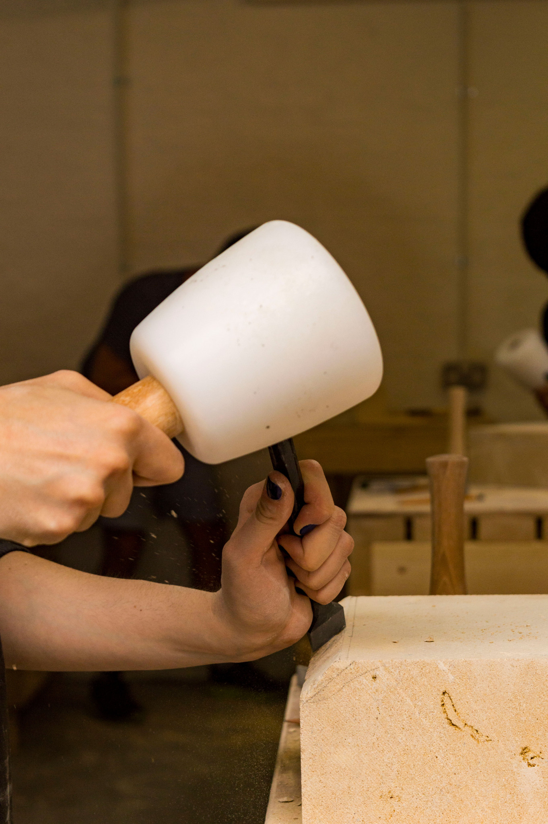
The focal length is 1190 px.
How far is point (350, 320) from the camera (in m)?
0.73
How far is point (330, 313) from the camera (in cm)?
72.8
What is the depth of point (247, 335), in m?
0.72
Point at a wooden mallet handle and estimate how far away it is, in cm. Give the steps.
Pixel: (448, 522)
Edge pixels: (448, 455), (448, 593)
Size in pixels = 593 - 455 = 138 px
True size ≈ 11.5 cm
Depth = focal length · true size / size in pixels = 1190 · 11.5 / 138 = 99.2 cm
